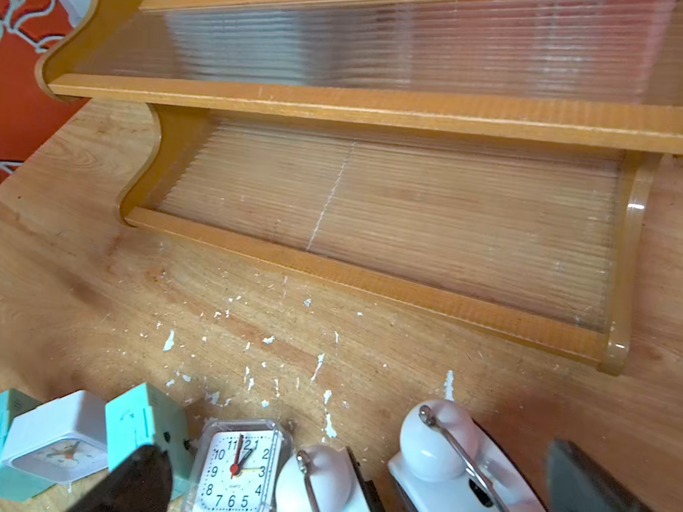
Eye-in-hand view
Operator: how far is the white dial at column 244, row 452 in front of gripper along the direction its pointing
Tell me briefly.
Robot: Around 12.1 cm forward.
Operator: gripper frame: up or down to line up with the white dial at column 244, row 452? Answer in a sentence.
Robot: In the end effector's frame, pointing straight at the white dial at column 244, row 452 requires the gripper to move down.
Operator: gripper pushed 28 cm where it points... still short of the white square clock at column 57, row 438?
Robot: no
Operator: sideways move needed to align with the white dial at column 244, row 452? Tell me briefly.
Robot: 7.9 cm left, roughly.
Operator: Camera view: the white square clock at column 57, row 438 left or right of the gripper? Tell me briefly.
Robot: Left, judging by the image.
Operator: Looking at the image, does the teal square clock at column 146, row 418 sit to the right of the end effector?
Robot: no
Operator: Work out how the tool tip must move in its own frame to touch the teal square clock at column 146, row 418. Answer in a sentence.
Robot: Measured from the fingertips in the gripper's frame, the teal square clock at column 146, row 418 lies 14.2 cm left, 13.1 cm down and 12.3 cm forward.
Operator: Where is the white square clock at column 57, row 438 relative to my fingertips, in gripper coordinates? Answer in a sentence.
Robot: It's 20.9 cm left, 15.0 cm down and 12.4 cm forward in the gripper's frame.
